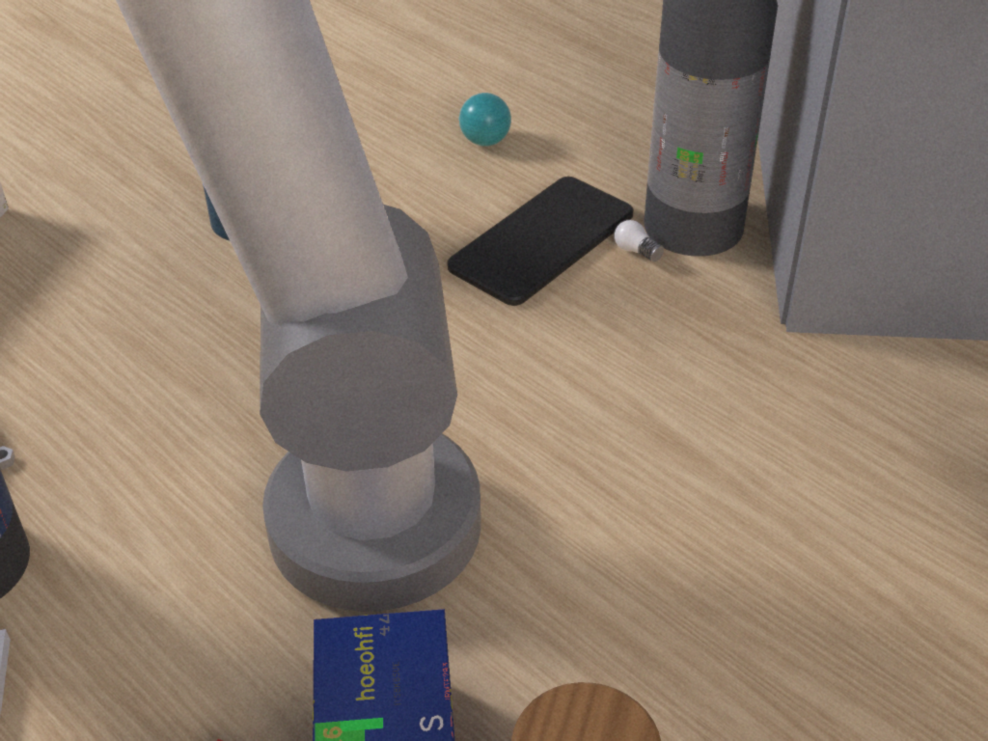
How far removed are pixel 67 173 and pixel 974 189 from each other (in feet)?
2.259

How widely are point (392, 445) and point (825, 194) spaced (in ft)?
1.133

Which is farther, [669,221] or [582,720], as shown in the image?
[669,221]

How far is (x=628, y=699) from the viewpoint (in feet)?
1.815

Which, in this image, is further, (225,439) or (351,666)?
(225,439)

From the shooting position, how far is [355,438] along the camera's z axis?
67.3 cm

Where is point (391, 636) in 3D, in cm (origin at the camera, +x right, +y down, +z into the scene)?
(-5.1, 13.2, 66.4)

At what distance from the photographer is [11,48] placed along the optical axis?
3.987 ft

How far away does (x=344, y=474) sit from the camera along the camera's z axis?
0.717m

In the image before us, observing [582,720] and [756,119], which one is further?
[756,119]

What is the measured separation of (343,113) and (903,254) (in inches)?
17.31

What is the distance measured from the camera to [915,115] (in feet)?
2.633

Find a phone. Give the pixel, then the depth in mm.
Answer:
(539, 240), 992 mm

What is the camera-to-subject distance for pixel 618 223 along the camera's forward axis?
1.009m

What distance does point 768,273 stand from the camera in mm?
975

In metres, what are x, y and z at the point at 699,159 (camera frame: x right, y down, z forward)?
(0.143, -0.147, 0.932)

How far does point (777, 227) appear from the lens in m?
0.971

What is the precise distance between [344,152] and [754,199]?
0.523m
